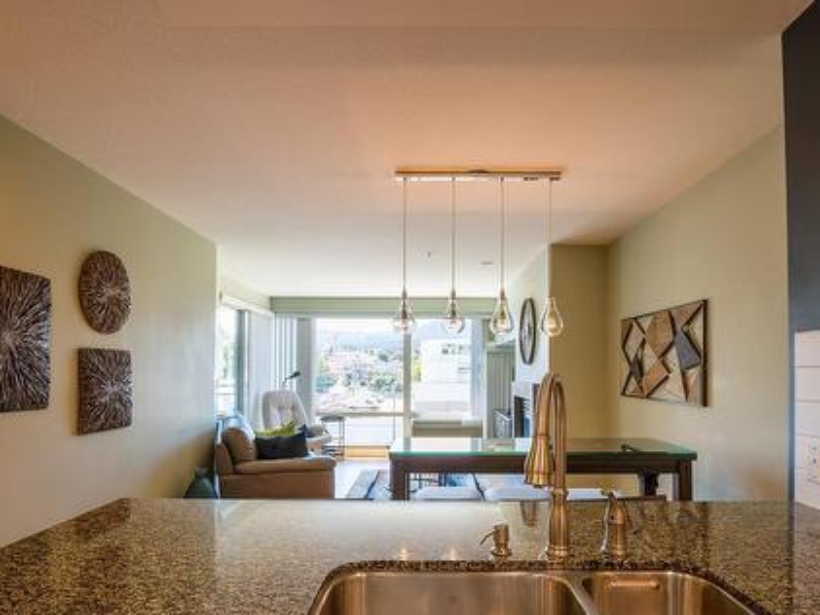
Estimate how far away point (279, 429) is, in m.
4.875
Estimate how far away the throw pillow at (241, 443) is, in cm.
457.0
